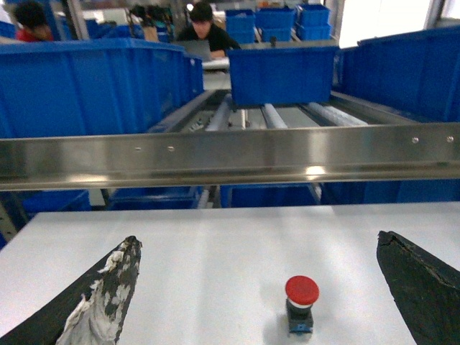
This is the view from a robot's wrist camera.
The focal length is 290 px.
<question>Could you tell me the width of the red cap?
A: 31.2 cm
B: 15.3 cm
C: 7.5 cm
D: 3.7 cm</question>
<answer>D</answer>
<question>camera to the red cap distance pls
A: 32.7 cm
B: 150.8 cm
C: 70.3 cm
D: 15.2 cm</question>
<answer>A</answer>
